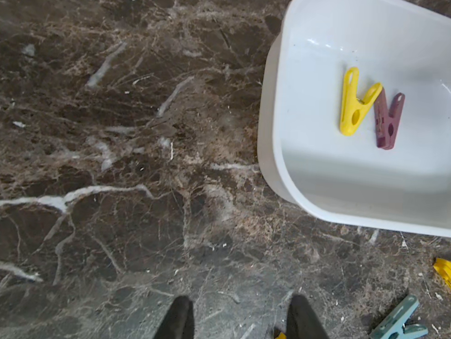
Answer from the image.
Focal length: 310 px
As pictured, are the gripper fingers to the right or the left of the purple clothespin seen at 386,113?
Answer:
left
What's the sideways direction that gets the gripper in line with the yellow clothespin seen at 450,272?
Answer:
right
with the purple clothespin seen at 386,113 as reference, is the yellow clothespin seen at 450,272 up or down in the image
Answer:
down
